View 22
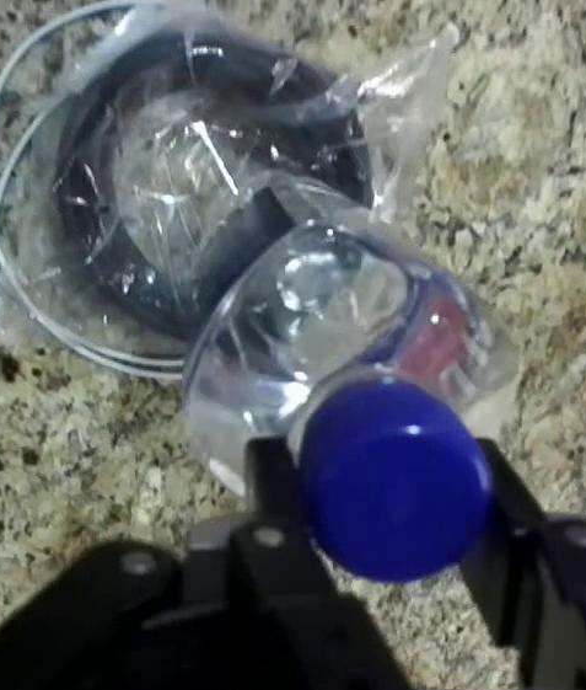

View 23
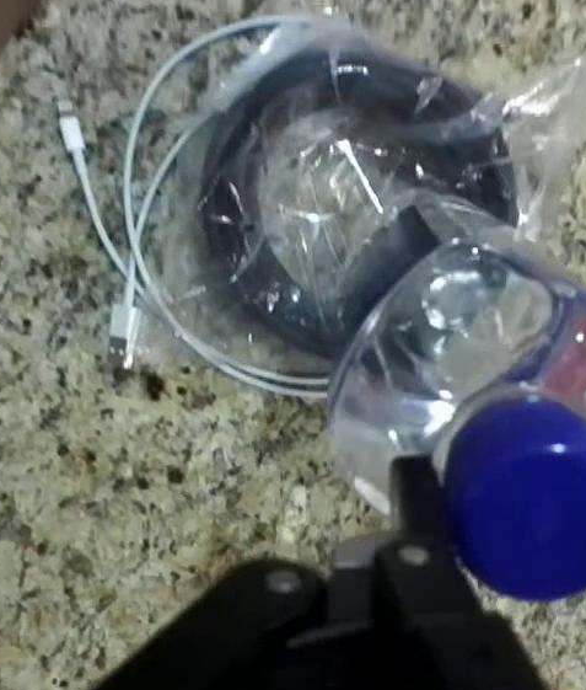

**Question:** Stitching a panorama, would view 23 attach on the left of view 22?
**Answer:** yes

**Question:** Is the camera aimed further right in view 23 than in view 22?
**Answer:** no

